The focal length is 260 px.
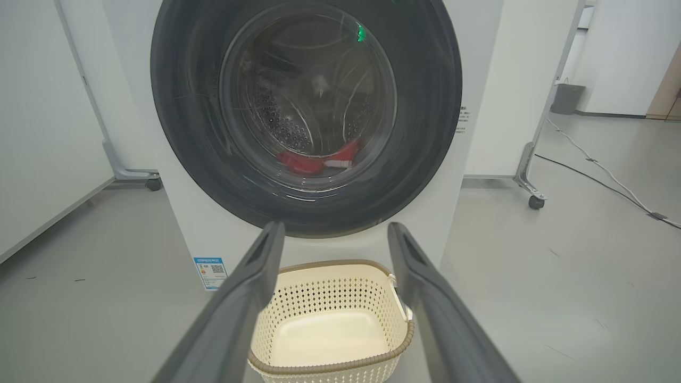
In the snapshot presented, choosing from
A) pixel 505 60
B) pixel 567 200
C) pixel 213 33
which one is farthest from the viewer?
pixel 567 200

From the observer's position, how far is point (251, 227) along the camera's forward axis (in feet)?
1.794

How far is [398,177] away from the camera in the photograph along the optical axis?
0.471 m

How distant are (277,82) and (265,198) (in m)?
0.218

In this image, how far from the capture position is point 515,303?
0.649m

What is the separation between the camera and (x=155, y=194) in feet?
3.724

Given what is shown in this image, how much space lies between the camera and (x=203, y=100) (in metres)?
0.421

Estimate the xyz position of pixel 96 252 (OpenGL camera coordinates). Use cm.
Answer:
(-78.9, -15.5, -80.2)

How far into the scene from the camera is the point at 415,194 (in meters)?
0.480

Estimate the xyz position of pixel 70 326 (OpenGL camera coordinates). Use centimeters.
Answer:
(-63.7, -28.8, -57.2)

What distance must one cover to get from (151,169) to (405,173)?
1238 millimetres

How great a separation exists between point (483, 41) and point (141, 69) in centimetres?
53.4

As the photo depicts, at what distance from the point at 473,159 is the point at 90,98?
5.175 ft

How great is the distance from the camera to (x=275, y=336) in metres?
0.553

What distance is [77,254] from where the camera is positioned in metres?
0.791

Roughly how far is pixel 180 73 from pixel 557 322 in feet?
3.027

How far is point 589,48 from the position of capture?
2.308 m

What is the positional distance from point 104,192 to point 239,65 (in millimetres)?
1177

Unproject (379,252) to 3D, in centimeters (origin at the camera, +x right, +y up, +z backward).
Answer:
(8.6, -11.2, -59.5)

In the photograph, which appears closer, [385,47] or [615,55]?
[385,47]

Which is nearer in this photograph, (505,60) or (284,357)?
(284,357)

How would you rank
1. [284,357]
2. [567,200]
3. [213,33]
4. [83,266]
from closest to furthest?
[213,33] < [284,357] < [83,266] < [567,200]

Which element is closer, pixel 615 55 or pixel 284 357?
pixel 284 357
